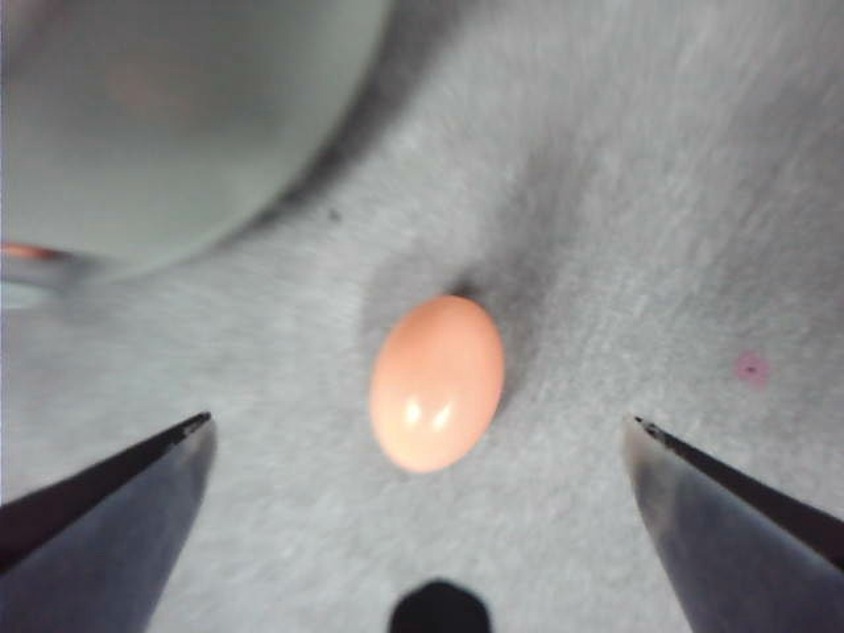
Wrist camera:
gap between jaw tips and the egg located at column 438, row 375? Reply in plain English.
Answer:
roughly 0.053 metres
